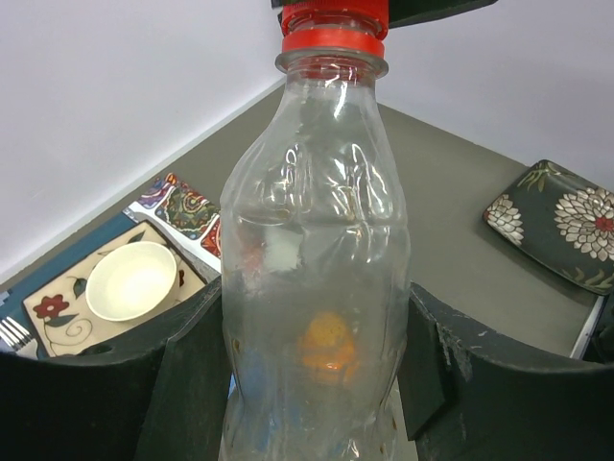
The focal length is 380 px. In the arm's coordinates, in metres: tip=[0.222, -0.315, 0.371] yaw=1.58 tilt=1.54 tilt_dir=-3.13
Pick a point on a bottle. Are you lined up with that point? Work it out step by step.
Bottle: pixel (317, 234)
Spot straight below the gripper: (314, 279)
Gap right in the image ~ 0.004 m
Gap up in the image ~ -0.023 m (measured parallel to the ground, though from here the point appears above the landing spot)
Image right, in the arm's axes = (cos(yaw), sin(yaw)) = (cos(1.58), sin(1.58)) = (-0.009, 1.000)
Image up, in the arm's axes = (-sin(yaw), cos(yaw)) = (-1.000, -0.009)
Move = gap right * image right + gap up * image up = 0.004 * (-0.009, 1.000) + (-0.023) * (-1.000, -0.009) = (0.023, 0.004) m
Goal = tip + move = (0.222, -0.315) + (0.023, 0.004) = (0.245, -0.311) m
Distance to move = sqrt(0.023**2 + 0.004**2) = 0.023 m
Lined up (within 0.02 m)? 0.023 >= 0.02, so no
